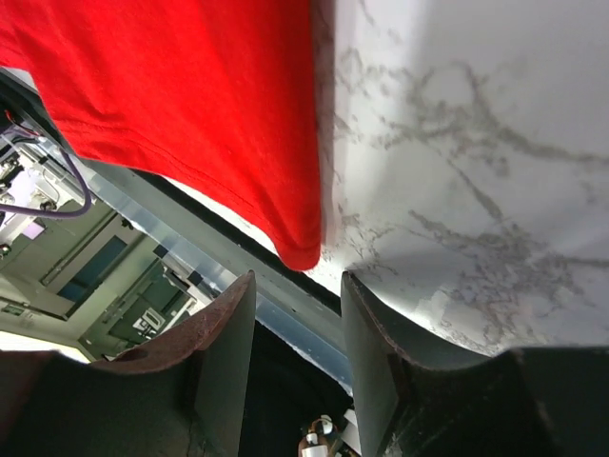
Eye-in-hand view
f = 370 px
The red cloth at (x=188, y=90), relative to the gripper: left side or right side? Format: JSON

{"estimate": "left"}

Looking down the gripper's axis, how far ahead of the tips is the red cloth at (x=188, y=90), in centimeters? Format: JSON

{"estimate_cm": 0.5}

